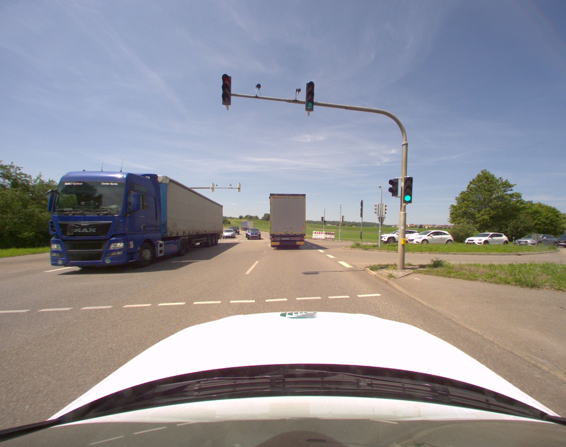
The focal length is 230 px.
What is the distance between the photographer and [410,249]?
1485 cm

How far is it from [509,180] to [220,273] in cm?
4150

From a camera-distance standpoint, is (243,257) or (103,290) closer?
(103,290)

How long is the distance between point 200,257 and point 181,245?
4.87 ft

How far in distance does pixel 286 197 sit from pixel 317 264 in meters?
7.25

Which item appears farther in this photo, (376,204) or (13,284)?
(376,204)

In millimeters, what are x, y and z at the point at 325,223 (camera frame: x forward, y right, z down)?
(31106, 5882, 61)

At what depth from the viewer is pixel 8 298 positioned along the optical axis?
5.49 meters

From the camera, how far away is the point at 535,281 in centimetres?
531

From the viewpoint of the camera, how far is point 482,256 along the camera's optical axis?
1269cm

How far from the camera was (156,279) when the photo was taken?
23.8 ft

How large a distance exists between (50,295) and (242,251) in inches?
408

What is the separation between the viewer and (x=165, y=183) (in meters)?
11.5

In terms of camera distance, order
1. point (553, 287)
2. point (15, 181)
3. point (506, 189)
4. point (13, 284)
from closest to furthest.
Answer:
point (553, 287), point (13, 284), point (15, 181), point (506, 189)

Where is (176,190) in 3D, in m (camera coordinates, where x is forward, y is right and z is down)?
(12.22, -5.54, -1.71)

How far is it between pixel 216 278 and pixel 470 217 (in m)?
40.2

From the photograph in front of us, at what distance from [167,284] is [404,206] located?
7772mm

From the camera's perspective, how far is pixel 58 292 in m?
5.96

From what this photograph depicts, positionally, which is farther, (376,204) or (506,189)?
(506,189)

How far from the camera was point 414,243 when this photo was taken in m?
18.0

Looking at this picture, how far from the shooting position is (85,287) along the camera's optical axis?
6.36m

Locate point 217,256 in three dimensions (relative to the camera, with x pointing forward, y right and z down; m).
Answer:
(12.96, -3.65, 1.84)

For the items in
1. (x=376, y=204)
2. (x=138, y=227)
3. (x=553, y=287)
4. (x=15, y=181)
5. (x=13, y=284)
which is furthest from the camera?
(x=15, y=181)
